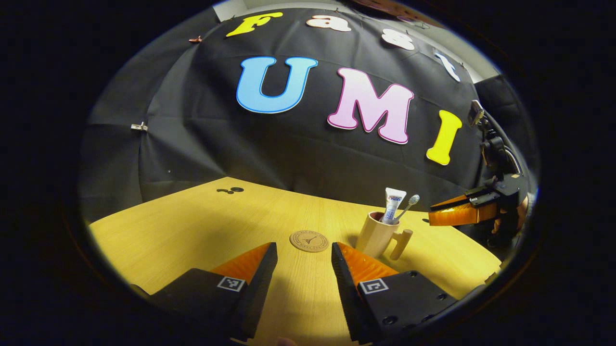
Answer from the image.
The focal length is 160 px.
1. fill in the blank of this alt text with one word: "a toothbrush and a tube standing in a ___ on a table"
mug
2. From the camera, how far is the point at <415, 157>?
57.2 centimetres
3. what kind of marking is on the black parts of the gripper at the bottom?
each side has a small square black and white marker on it.
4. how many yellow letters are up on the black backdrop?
two
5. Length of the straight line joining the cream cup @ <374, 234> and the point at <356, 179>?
38.5 centimetres
